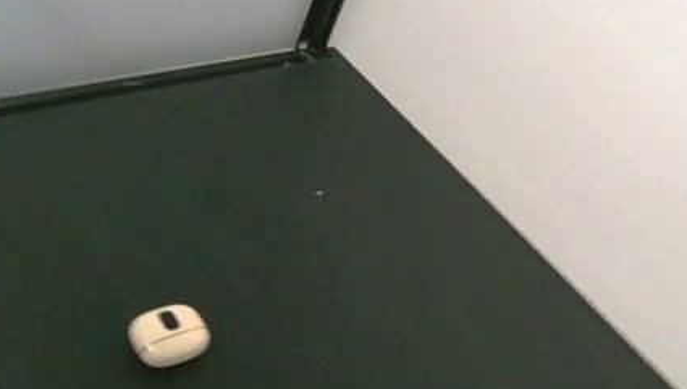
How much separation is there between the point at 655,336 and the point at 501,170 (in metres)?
0.251

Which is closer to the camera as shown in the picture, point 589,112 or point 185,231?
point 185,231

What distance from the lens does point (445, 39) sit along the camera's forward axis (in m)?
0.820

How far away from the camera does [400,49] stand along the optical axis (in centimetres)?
87.3

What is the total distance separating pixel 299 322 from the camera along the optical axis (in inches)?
23.30

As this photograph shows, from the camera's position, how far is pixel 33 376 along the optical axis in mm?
482

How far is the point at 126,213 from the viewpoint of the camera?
0.611 meters

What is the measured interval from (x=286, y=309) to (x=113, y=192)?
0.181m

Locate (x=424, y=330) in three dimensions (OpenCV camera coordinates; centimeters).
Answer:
(7.5, 12.5, 63.4)

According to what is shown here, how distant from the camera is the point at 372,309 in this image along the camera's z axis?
63.0 centimetres

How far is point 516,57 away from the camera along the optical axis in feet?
2.485

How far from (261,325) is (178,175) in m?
0.176

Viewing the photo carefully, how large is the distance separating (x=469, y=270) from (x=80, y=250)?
37.1 cm

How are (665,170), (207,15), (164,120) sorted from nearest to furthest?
1. (665,170)
2. (164,120)
3. (207,15)

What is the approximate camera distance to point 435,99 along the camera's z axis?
851 mm

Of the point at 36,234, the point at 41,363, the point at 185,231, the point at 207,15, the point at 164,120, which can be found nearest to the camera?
the point at 41,363

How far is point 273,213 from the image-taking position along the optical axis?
2.207ft

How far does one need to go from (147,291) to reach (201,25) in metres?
0.387

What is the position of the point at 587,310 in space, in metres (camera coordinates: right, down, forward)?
(0.267, 0.127, 0.737)

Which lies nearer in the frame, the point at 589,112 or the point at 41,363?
the point at 41,363

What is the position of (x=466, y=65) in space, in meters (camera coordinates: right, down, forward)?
(0.142, -0.147, 0.807)

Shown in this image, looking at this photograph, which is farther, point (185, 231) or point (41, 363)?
point (185, 231)

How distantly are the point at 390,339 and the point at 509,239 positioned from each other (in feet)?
0.772
